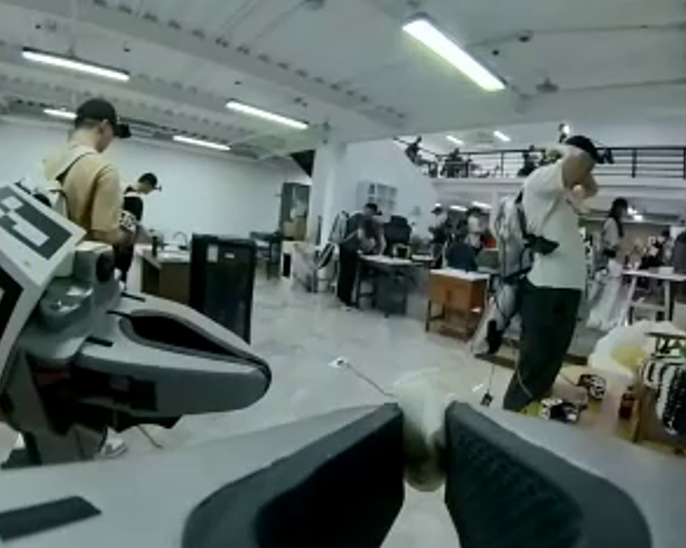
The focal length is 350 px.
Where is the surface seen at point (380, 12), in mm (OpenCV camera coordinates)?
(183, -1802, 2063)

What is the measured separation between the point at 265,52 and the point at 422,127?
2125 mm

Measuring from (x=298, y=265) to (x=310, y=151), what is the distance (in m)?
1.87

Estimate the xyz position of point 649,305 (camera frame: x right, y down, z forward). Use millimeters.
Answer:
(3064, 415, 2745)

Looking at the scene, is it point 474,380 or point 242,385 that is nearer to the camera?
point 242,385

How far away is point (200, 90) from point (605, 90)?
5.27 metres

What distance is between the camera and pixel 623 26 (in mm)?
1644

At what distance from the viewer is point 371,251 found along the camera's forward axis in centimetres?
525.8

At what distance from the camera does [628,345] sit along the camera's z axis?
2.44 meters

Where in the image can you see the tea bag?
[422, 441]

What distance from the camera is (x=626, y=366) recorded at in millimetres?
2320

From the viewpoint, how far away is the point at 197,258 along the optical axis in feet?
8.24

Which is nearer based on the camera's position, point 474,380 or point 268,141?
point 474,380

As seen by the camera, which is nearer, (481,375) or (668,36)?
(668,36)

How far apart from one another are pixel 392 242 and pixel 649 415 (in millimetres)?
4269

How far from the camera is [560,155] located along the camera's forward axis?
1425 millimetres

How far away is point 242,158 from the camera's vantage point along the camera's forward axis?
5657mm

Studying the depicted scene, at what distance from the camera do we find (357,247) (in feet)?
17.20
